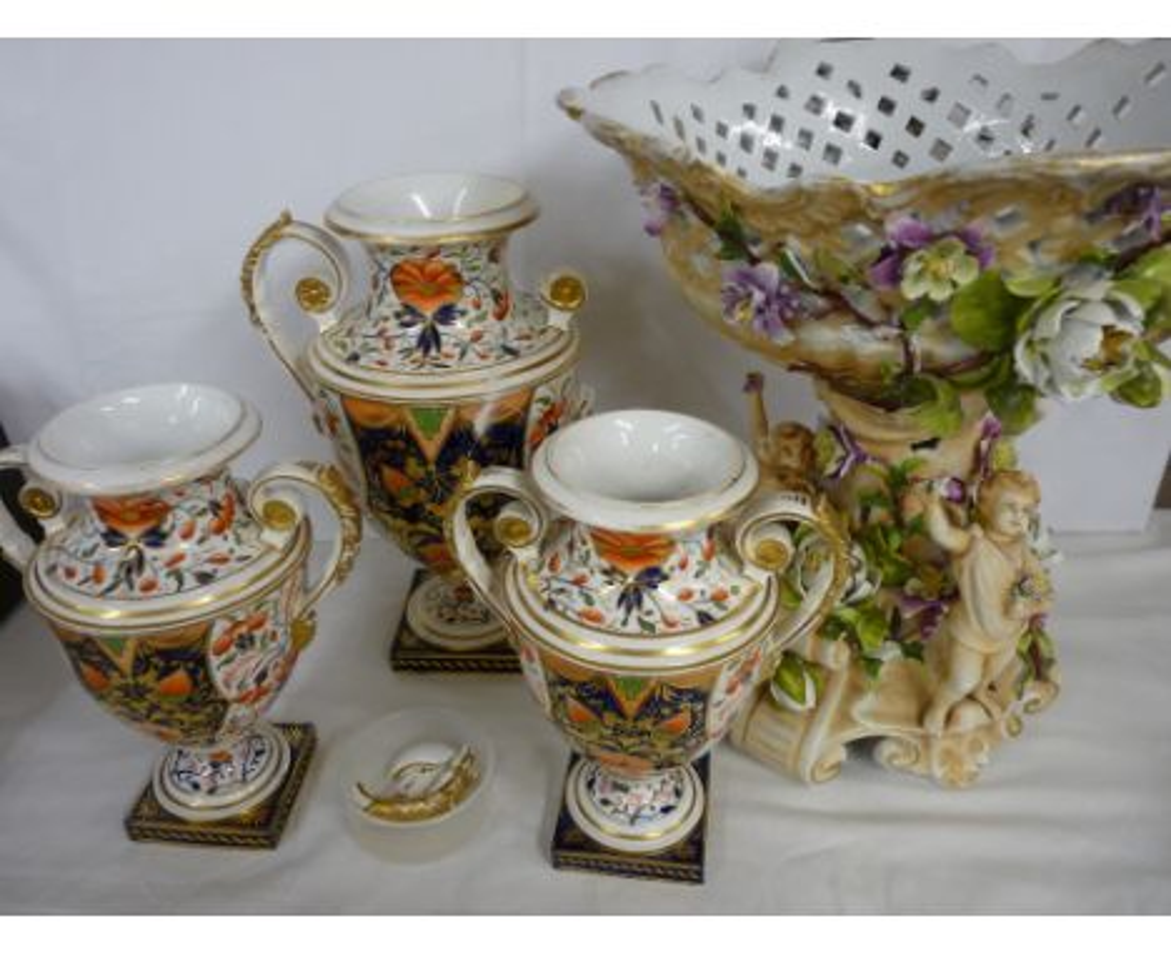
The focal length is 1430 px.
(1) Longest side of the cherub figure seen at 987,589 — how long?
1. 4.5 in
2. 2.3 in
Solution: 1.
